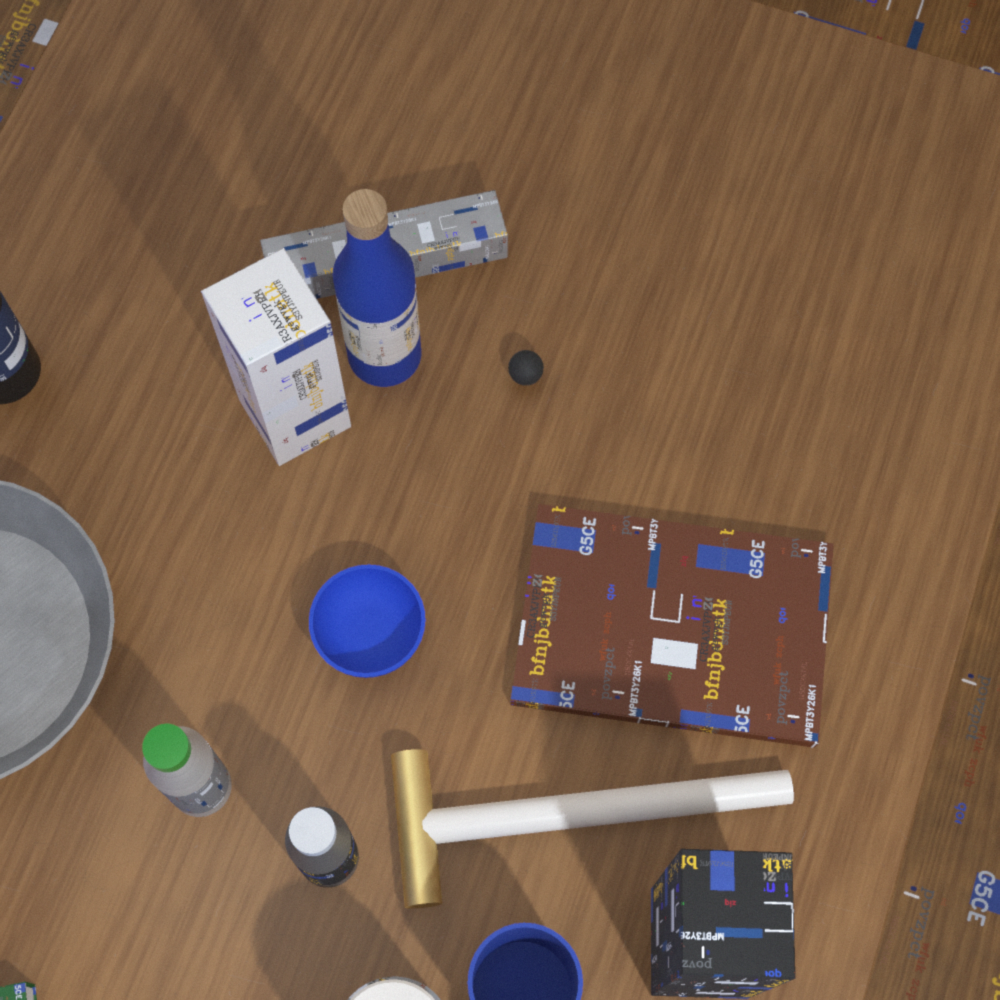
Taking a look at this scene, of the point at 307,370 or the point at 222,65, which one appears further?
the point at 222,65

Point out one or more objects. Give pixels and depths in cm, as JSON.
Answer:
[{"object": "bowl", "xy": [367, 621], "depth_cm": 126.8}, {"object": "hammer", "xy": [549, 813], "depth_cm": 119.7}]

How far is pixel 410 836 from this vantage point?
3.906 feet

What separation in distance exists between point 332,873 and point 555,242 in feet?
1.815

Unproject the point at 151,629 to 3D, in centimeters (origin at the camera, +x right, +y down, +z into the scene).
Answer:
(-26.6, 9.9, 126.8)

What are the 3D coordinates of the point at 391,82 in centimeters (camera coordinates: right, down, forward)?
(-9.4, -36.1, 143.8)

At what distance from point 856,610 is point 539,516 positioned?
0.254m

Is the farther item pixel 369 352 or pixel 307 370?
pixel 369 352

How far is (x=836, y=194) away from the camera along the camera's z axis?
1.403 metres

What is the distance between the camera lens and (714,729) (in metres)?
1.231

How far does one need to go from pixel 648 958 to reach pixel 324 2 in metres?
0.855

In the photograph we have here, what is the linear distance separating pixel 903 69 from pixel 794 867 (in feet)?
2.285

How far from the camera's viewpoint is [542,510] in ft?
4.220

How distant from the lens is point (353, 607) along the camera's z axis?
127.1 centimetres

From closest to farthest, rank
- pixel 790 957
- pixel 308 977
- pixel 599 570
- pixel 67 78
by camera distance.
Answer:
1. pixel 790 957
2. pixel 308 977
3. pixel 599 570
4. pixel 67 78

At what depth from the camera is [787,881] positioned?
1010mm

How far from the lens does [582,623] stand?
125.5cm

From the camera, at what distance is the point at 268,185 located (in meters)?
1.402
